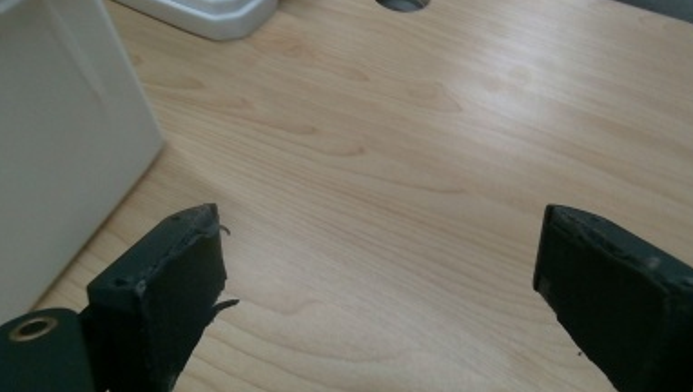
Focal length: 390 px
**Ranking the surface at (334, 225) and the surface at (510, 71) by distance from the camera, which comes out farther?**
the surface at (510, 71)

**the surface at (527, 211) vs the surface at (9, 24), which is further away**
the surface at (527, 211)

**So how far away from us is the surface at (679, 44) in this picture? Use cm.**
31.1 cm

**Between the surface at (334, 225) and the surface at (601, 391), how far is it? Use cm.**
15.0 cm

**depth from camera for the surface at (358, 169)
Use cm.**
23.4 cm

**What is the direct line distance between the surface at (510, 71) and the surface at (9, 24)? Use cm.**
27.8 cm

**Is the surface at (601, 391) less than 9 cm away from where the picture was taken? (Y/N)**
N

